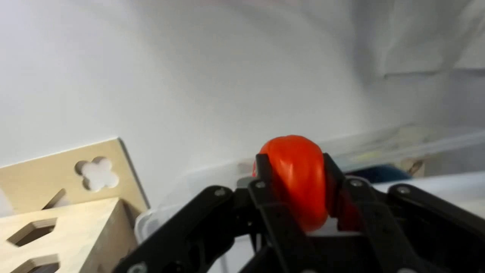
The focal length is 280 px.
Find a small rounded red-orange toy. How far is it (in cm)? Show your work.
Pixel: (299, 178)
Endpoints: (283, 136), (322, 225)
Span in pixels = sqrt((322 - 283)^2 + (225 - 136)^2) = 97 px
Physical span ≈ 5.3 cm
Depth = focal length * physical span / span in pixels = 280 * 5.3 / 97 = 15.3 cm
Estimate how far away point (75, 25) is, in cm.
25.6
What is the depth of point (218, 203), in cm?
11.1
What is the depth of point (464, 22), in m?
0.299
